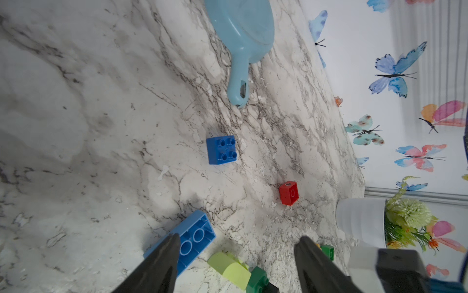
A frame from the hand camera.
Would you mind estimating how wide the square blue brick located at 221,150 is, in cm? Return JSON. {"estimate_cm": 3.6}
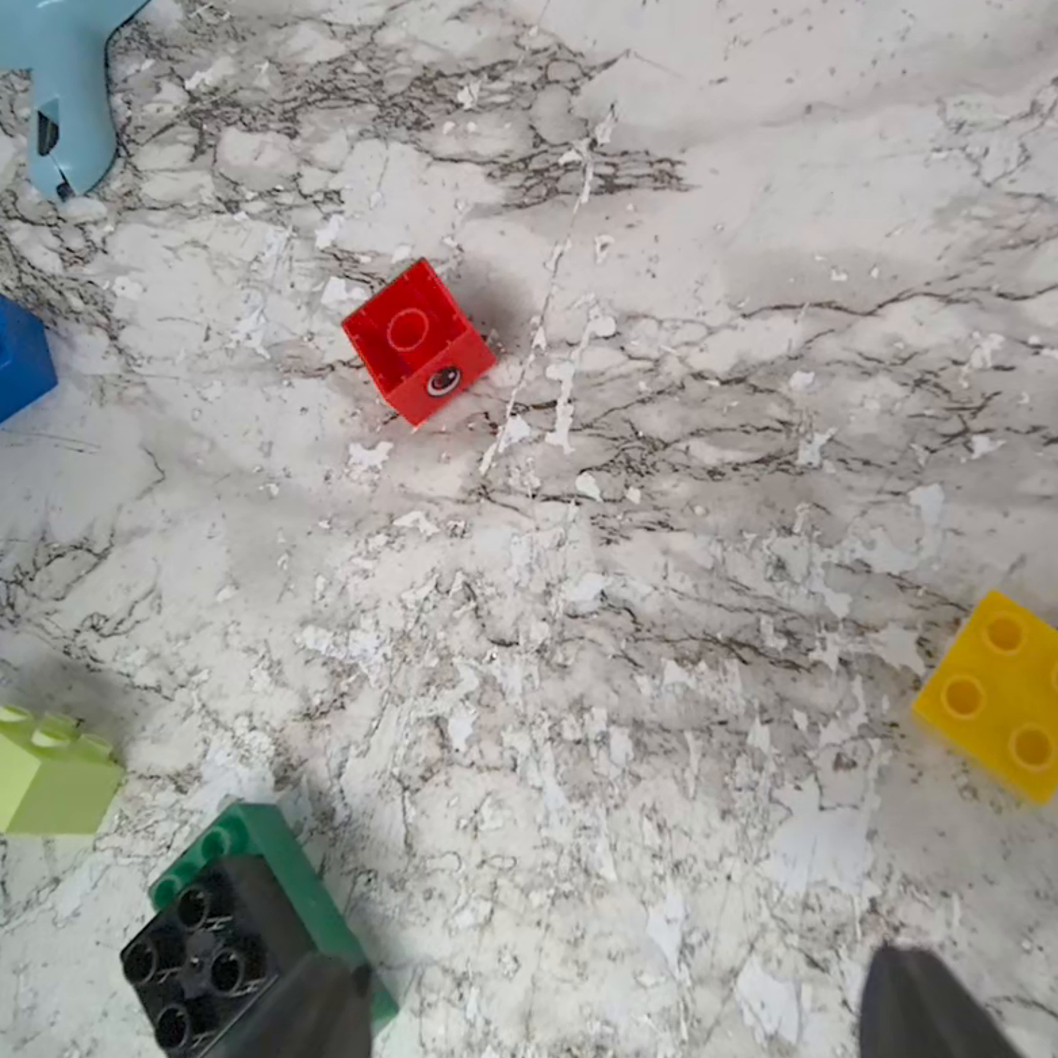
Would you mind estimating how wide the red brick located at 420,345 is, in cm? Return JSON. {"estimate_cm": 3.2}
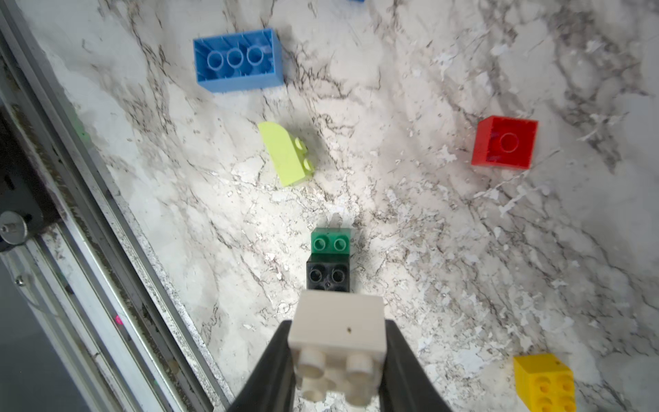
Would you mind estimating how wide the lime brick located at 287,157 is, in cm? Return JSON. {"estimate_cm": 2.6}
